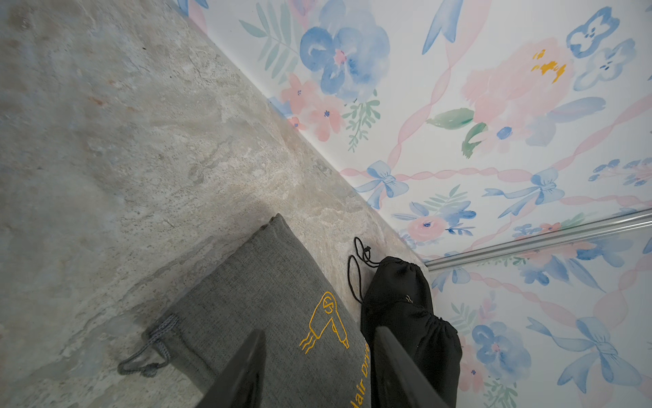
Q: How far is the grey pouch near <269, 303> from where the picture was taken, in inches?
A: 9.3 inches
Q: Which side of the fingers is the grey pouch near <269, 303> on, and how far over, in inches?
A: left: 2.1 inches
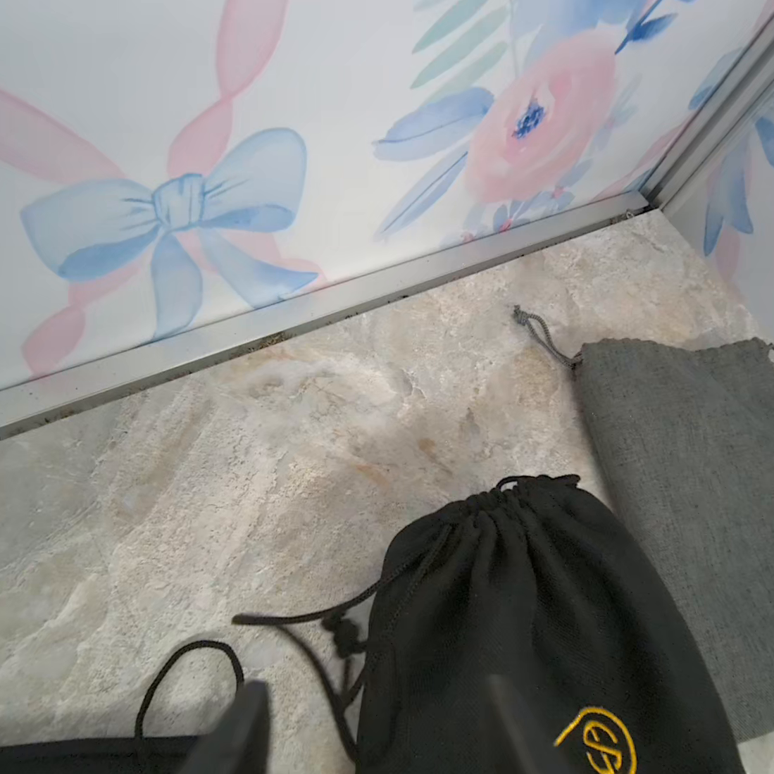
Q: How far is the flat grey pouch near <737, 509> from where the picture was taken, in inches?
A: 12.5 inches
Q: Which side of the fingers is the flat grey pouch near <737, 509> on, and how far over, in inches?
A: right: 9.5 inches
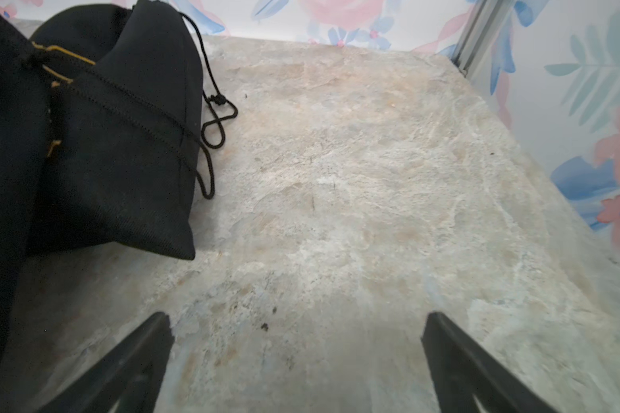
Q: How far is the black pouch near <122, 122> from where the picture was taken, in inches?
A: 6.4 inches
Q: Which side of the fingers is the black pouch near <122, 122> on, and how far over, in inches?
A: left: 4.3 inches
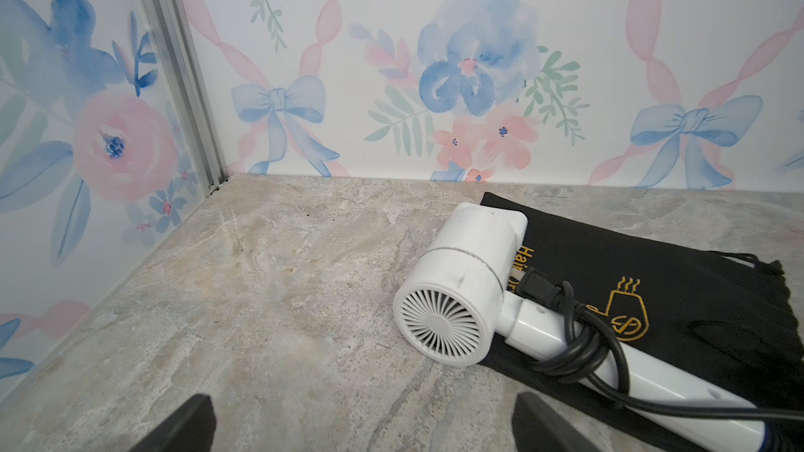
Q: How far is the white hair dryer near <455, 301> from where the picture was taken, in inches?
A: 7.5 inches
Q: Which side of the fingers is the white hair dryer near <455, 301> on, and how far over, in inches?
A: right: 2.2 inches
